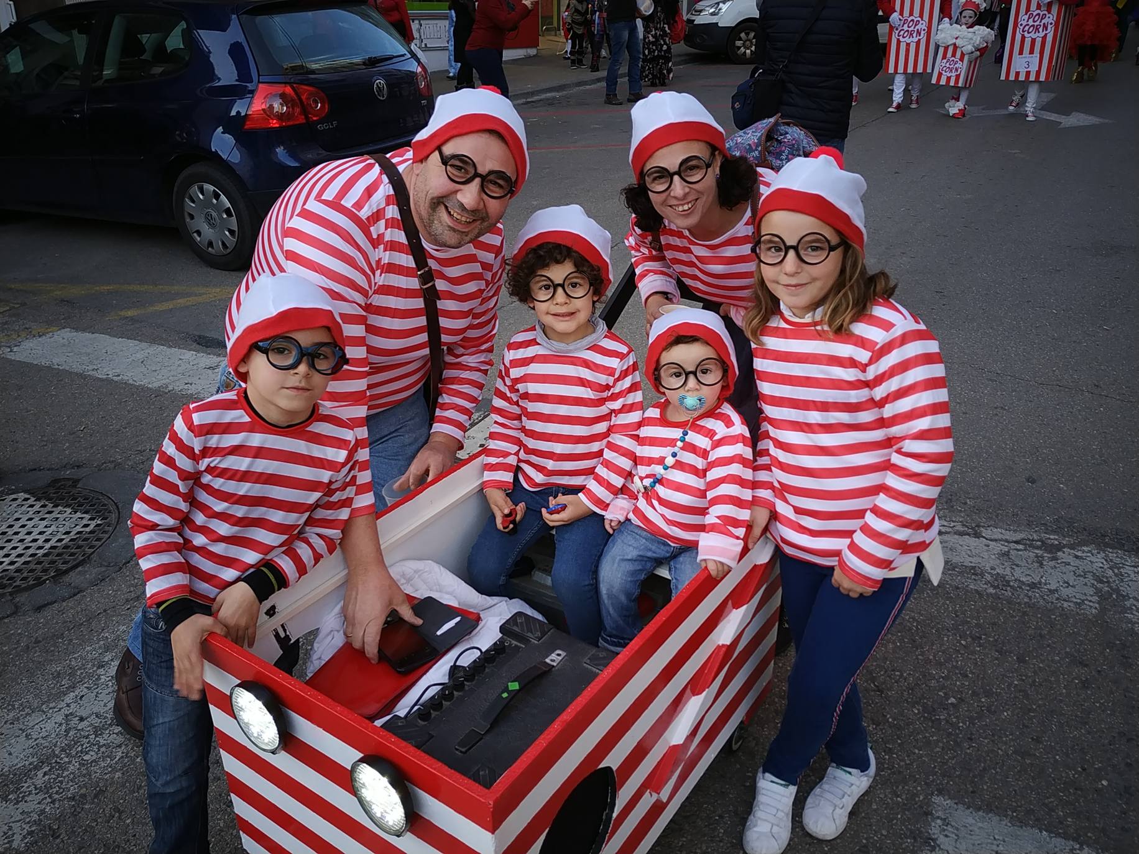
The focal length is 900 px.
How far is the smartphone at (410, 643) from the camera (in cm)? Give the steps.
Opposite edges: (387, 619), (438, 655)
Physical size across the view ≈ 15.6 cm
Apparent size = √((438 - 387)² + (655 - 619)²) = 62 px
Distance = focal length · physical size / apparent size = 900 · 15.6 / 62 = 226.5 cm
